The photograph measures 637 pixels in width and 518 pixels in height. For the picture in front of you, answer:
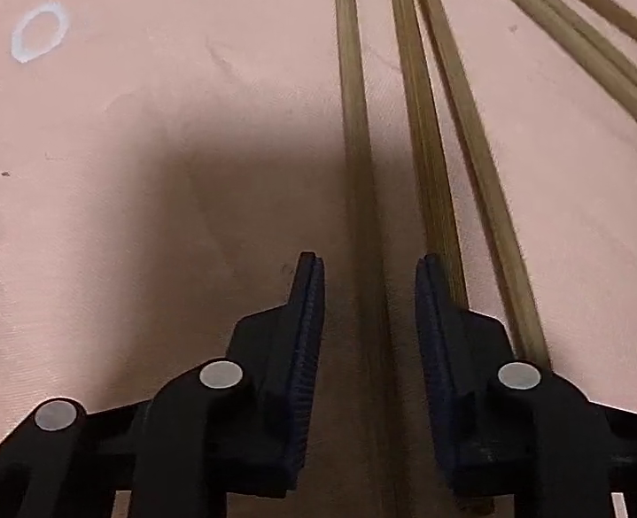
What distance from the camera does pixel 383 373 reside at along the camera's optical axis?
12.7 cm

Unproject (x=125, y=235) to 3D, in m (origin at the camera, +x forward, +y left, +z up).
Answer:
(0.141, 0.052, 0.004)

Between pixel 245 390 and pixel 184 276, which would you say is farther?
pixel 184 276

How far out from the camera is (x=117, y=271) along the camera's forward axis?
0.137 m

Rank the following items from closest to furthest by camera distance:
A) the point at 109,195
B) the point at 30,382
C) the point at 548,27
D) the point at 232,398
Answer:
1. the point at 232,398
2. the point at 30,382
3. the point at 109,195
4. the point at 548,27

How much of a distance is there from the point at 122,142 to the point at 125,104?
15 mm

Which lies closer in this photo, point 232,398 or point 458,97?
point 232,398

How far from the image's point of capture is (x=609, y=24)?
17.3 centimetres

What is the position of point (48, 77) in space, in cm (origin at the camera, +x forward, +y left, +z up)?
(16.4, 9.5, 5.7)

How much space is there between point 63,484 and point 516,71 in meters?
0.167

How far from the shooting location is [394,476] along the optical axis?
117 mm

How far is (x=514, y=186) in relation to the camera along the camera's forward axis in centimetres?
14.6

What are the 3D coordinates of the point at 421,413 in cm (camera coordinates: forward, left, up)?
(12.3, -2.3, -3.7)

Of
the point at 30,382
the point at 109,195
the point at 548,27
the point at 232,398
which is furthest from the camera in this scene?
the point at 548,27

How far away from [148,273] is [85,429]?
0.216 ft

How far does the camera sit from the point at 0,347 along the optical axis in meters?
0.128

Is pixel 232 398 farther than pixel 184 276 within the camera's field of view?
No

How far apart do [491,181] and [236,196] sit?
0.229 ft

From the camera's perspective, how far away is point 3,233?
0.141 m

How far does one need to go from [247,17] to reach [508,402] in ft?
0.495

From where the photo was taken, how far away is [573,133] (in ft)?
0.500

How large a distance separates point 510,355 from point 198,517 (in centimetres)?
5.8

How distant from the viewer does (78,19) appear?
0.175m
